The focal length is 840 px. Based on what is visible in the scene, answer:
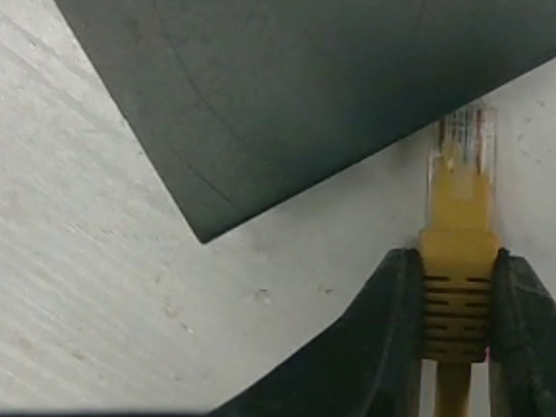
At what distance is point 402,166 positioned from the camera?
146 mm

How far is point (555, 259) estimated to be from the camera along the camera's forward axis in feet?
0.48

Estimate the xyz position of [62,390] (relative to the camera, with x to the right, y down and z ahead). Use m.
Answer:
(-0.037, 0.033, 0.165)

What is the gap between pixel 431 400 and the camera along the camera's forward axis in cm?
14.0

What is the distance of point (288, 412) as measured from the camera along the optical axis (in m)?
0.08

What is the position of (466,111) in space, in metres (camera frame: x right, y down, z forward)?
(0.031, -0.016, 0.134)

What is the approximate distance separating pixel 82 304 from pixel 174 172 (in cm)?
4.5

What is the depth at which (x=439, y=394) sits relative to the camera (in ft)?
0.44

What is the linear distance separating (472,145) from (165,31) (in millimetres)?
50

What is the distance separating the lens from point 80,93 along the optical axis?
0.501ft

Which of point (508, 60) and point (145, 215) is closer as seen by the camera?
point (508, 60)

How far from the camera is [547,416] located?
0.240ft

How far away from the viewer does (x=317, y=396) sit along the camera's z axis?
8.5 cm

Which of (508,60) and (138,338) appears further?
(138,338)

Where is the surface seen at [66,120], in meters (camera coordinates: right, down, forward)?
(-0.035, -0.015, 0.154)

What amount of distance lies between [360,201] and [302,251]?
0.01m

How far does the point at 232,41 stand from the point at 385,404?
6.0 centimetres

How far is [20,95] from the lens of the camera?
15.4 centimetres

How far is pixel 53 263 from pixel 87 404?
0.03m

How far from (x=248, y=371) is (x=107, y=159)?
0.04 m
